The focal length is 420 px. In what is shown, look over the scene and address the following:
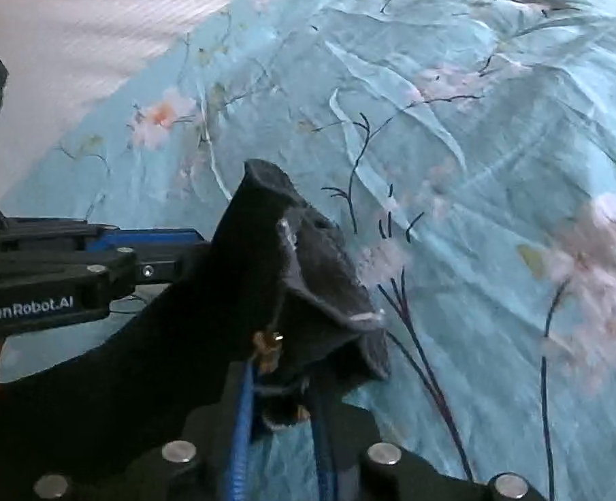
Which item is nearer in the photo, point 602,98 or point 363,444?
point 363,444

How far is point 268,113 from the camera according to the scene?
0.324m

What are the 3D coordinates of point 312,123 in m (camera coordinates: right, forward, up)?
(0.003, 0.270, 0.084)

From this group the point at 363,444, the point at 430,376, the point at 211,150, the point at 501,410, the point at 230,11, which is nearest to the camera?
the point at 363,444

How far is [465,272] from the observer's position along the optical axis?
0.139 m

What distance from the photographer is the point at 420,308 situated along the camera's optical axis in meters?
0.143

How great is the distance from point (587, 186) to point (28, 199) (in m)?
0.688

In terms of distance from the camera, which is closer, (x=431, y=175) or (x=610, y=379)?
(x=610, y=379)

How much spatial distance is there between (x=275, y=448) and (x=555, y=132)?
0.537ft

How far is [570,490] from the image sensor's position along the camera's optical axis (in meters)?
0.080

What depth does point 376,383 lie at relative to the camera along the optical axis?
0.445 ft

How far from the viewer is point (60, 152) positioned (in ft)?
1.851

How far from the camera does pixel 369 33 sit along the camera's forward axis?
30.7 centimetres

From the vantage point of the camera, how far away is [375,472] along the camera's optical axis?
2.89 inches

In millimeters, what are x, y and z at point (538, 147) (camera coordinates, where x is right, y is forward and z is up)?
(92, 146, 41)

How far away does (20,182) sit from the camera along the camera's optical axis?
589mm

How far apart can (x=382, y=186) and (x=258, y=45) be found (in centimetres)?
33.9

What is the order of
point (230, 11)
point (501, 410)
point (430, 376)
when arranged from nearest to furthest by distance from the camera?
point (501, 410), point (430, 376), point (230, 11)

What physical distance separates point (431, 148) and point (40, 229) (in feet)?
0.605

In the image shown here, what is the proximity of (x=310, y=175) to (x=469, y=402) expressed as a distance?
15.6 cm

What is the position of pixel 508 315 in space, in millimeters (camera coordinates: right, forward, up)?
(64, 121, -20)

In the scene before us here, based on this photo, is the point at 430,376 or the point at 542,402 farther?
the point at 430,376

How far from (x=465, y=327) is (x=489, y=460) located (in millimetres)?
44
